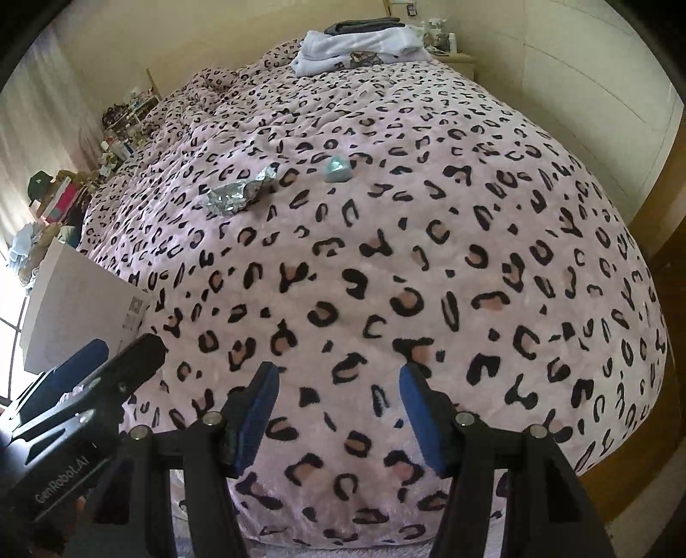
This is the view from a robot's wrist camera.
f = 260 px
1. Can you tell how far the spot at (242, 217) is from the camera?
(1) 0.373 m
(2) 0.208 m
(1) 0.373 m
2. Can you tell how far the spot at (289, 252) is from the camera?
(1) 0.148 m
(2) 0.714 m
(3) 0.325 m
(3) 0.325 m
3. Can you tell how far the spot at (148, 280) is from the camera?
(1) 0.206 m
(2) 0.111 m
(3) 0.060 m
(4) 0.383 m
(4) 0.383 m
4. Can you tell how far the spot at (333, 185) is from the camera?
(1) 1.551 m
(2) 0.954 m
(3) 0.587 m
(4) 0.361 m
(4) 0.361 m
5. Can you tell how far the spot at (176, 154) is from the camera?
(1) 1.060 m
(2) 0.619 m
(2) 0.619 m
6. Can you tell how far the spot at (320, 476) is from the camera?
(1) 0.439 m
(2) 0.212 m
(2) 0.212 m
